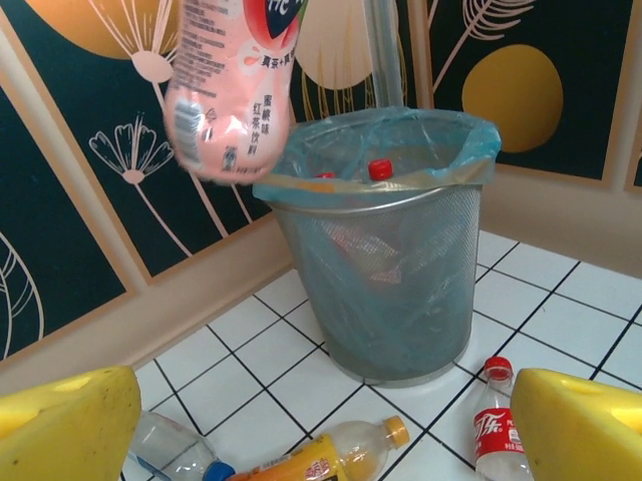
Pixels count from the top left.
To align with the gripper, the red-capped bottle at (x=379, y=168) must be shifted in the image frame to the left.
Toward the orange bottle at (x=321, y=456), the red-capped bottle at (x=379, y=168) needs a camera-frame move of 0.07 metres left, 0.31 metres down and 0.11 metres back.
